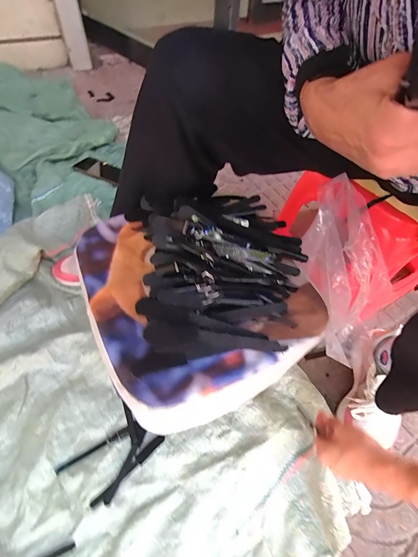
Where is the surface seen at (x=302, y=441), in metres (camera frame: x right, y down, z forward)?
(0.156, 0.274, 0.475)

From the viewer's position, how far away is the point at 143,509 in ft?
1.39

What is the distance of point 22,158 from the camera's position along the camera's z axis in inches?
31.99

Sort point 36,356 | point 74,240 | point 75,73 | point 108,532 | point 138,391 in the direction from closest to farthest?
point 138,391 < point 108,532 < point 36,356 < point 74,240 < point 75,73

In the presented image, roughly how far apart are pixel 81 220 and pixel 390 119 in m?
0.69

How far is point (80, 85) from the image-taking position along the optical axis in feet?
3.93

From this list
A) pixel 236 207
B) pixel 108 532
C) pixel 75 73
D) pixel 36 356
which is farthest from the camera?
pixel 75 73

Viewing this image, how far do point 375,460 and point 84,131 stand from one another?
3.520 feet

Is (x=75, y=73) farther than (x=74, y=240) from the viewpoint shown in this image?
Yes

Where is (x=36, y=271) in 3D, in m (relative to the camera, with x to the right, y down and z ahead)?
(-0.362, -0.014, 0.605)

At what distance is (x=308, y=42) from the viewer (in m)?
0.27

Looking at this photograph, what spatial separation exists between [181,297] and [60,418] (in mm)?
369

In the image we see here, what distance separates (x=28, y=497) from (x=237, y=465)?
12.23 inches

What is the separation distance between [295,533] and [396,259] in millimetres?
455

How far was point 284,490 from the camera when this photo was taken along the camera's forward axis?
0.44 m

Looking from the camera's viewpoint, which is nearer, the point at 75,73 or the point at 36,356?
the point at 36,356

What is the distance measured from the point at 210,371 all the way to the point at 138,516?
0.30m

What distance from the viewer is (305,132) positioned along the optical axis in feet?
1.04

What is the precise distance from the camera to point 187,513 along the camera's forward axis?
1.375ft

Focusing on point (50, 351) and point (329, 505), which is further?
point (50, 351)

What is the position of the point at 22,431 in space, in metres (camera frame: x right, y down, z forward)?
(-0.301, 0.248, 0.463)

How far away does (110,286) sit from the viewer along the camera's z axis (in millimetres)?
333

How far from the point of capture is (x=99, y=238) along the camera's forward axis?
1.200ft
